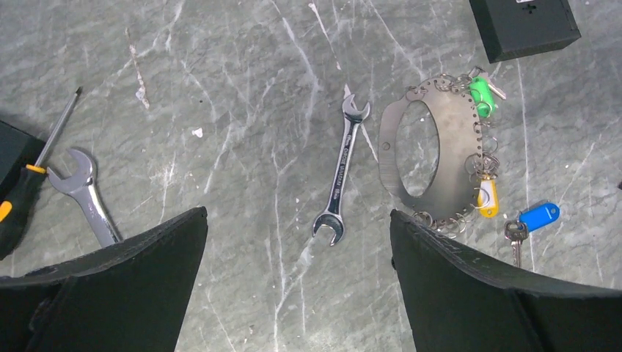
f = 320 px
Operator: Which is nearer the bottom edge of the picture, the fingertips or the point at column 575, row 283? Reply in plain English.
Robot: The point at column 575, row 283 is closer to the bottom edge than the fingertips.
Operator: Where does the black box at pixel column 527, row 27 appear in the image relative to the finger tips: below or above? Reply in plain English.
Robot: In the image, the black box at pixel column 527, row 27 is above the finger tips.
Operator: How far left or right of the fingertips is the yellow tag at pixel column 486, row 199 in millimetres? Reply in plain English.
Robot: Just about 205 millimetres to the right.
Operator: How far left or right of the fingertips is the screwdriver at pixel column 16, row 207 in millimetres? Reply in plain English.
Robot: Just about 298 millimetres to the left.
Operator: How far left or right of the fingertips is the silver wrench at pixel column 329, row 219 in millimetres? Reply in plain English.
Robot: Just about 26 millimetres to the right.
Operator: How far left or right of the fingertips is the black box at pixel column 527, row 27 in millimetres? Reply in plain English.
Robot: Just about 257 millimetres to the right.
